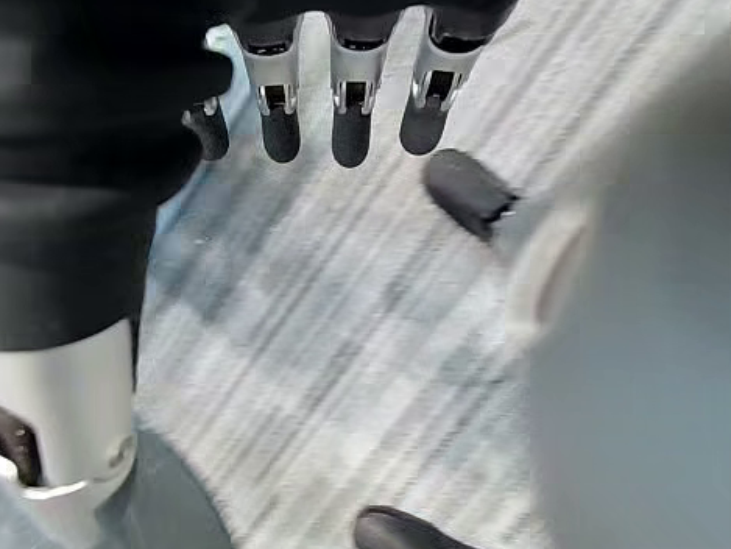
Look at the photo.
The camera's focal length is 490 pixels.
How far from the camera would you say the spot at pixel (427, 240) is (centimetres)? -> 58.2 centimetres
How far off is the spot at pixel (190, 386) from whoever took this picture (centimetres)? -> 63.2 centimetres
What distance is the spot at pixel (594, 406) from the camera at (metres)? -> 0.151 metres
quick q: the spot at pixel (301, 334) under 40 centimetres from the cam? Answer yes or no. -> No
